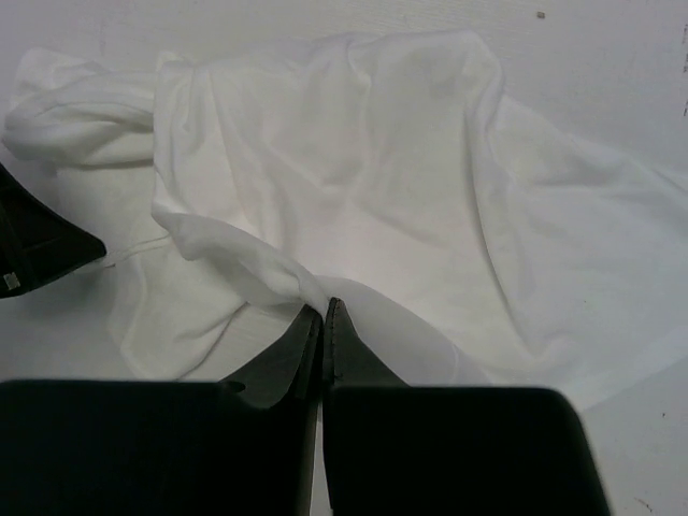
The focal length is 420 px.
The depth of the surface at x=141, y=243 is 33.2 cm.
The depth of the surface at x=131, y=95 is 31.1 cm.
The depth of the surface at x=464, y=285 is 30.6 cm.
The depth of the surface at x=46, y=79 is 33.7 cm.
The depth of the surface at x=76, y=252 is 28.9 cm.
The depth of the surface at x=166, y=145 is 28.9 cm.
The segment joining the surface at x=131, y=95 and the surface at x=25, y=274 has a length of 15.1 cm.
